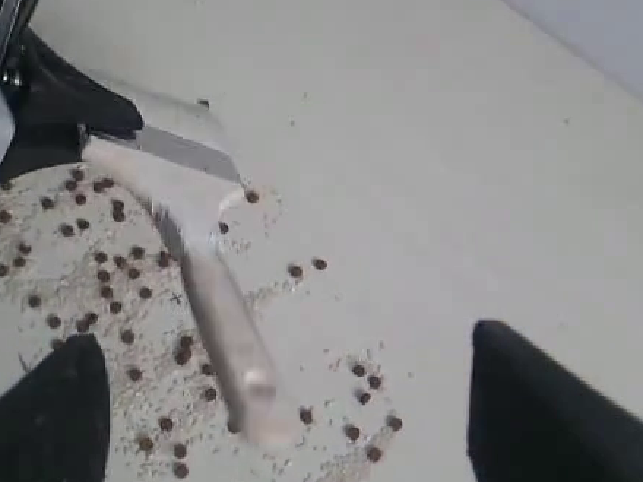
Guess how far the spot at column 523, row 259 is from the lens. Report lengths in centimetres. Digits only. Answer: 53.6
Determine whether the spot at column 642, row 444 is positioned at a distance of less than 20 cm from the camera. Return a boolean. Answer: true
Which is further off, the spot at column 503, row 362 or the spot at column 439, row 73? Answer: spot at column 439, row 73
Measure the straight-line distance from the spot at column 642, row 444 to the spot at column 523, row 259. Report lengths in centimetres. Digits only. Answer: 46.5
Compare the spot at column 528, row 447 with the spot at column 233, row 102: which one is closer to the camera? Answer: spot at column 528, row 447
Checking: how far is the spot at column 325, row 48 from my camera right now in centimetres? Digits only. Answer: 58.1
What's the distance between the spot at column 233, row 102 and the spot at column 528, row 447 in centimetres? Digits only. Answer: 48.9
